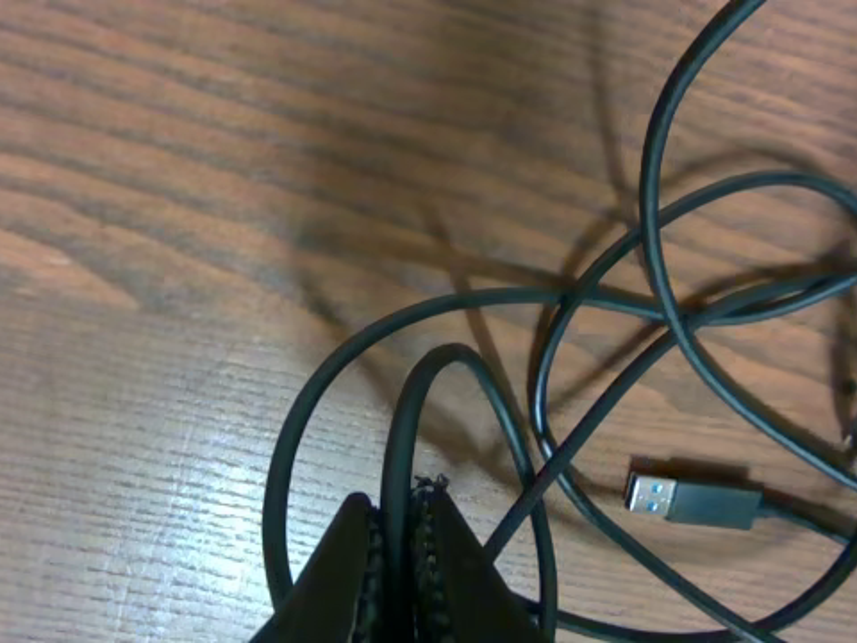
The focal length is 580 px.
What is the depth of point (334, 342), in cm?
16.9
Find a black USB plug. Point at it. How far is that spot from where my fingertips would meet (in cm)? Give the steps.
Where the fingertips would meet: pixel (391, 527), depth ≈ 9.5 cm
Black USB plug: pixel (691, 502), depth ≈ 17.6 cm
Ahead = object depth - fingertip depth = 17.6 - 9.5 = 8.1 cm
Right of the fingertips ≈ 9.1 cm
Down from the fingertips ≈ 2.2 cm
Straight-line distance = √(ahead² + right² + down²) = √(8.1² + 9.1² + 2.2²) = 12.4 cm
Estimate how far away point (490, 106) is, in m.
0.166
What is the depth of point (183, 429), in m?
0.168
